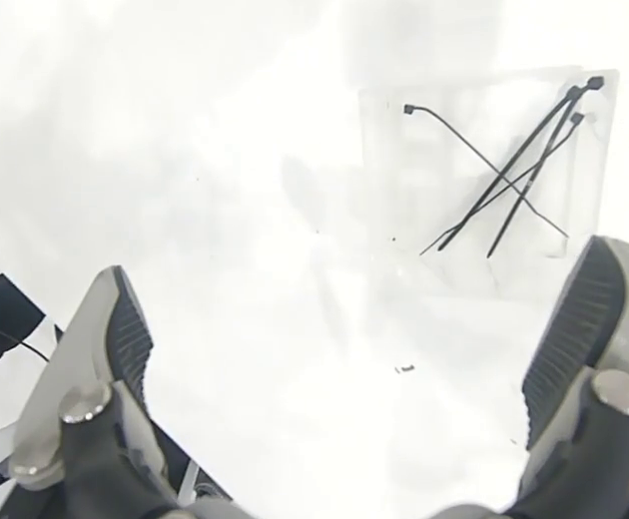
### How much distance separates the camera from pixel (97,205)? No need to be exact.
29 cm.

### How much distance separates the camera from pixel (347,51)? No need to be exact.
20 cm.

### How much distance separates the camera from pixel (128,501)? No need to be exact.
7 cm.

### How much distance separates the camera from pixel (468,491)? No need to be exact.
29 cm.

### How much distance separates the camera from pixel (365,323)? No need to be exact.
26 cm.

